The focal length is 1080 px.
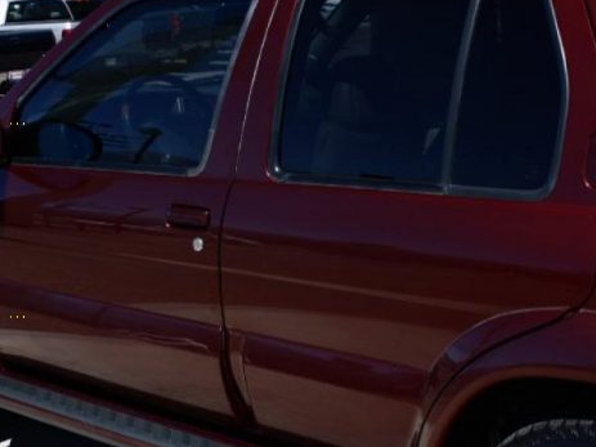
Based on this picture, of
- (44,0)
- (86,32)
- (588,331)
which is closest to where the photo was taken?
(588,331)

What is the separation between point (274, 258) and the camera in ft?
10.1

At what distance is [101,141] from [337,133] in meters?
0.96

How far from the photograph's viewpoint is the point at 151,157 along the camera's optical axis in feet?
11.5

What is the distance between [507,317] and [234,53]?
1.22m

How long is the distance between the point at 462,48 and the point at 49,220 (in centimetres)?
156

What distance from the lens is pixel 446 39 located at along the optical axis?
2938mm

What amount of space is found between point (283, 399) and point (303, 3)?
1.17m

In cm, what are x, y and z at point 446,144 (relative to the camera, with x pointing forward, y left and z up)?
(286, -39, 21)

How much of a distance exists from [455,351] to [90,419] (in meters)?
1.45

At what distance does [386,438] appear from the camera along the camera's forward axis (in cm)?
299

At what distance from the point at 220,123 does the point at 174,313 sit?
0.61 meters

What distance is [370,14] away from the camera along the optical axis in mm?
3119

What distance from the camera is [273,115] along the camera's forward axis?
3.20 meters

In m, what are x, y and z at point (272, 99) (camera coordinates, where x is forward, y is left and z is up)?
(3.21, 0.08, 0.37)

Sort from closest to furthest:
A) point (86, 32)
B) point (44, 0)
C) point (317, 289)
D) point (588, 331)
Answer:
point (588, 331) → point (317, 289) → point (86, 32) → point (44, 0)

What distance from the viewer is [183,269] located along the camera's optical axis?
10.8 feet

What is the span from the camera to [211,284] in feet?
10.6

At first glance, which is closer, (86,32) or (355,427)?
(355,427)

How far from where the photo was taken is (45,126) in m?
3.82

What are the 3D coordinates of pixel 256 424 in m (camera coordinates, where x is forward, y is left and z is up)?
(3.32, 0.13, -0.62)

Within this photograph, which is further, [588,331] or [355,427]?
[355,427]

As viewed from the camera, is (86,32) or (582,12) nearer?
(582,12)
